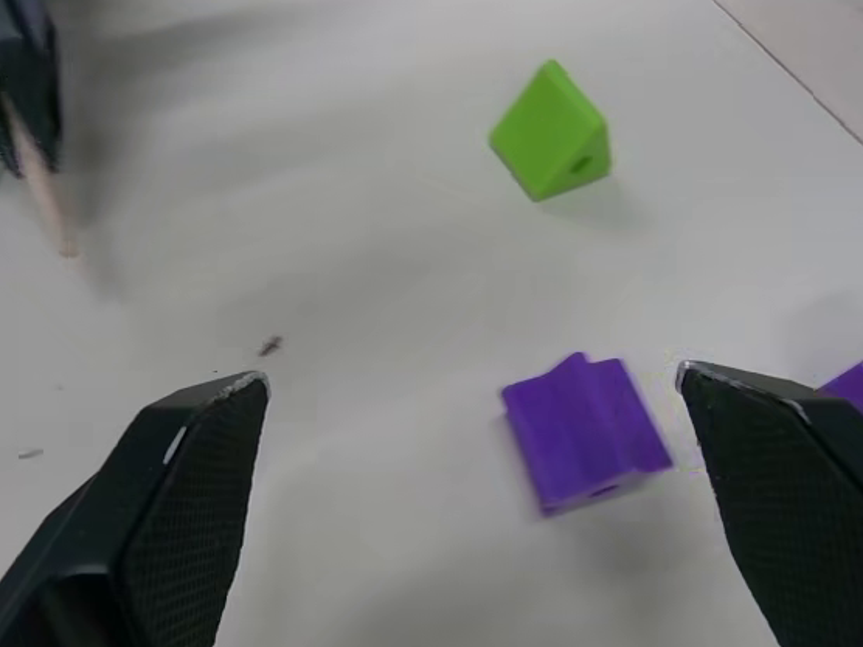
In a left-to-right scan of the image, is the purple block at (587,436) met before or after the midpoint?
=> after
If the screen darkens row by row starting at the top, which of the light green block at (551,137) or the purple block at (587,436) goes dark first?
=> the light green block
